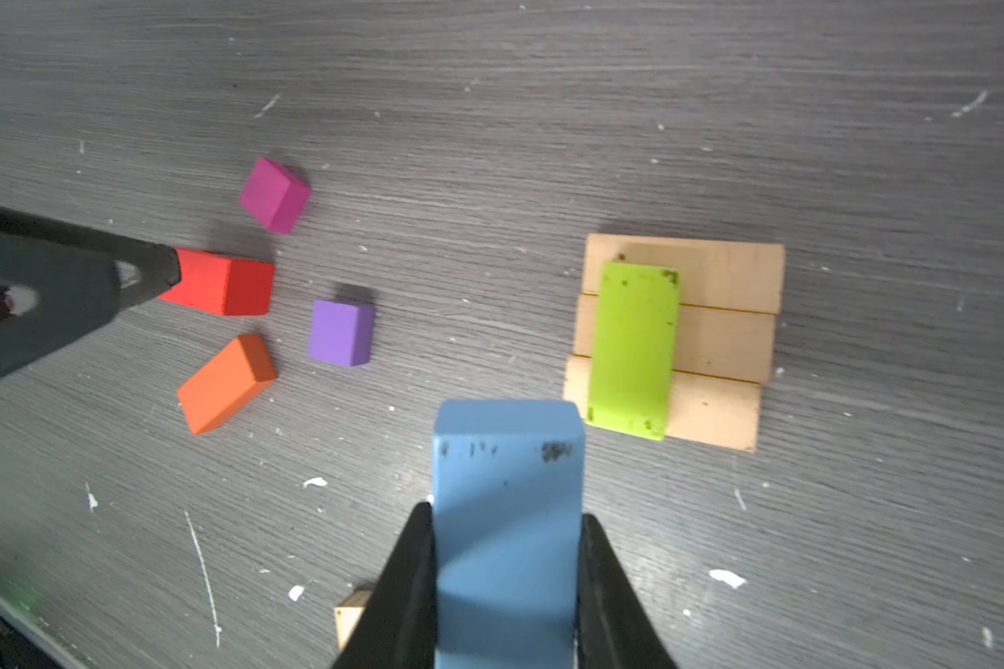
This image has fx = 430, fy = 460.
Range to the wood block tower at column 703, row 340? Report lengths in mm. 168 millimeters
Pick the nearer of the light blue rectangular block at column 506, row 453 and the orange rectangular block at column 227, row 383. the light blue rectangular block
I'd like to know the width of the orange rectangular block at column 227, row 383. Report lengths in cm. 3.3 centimeters
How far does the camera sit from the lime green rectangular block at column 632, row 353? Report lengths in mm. 162 millimeters
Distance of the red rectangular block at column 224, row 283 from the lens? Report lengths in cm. 23.1 centimeters
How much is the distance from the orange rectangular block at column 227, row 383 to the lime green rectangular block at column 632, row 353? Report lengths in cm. 22.9 centimeters
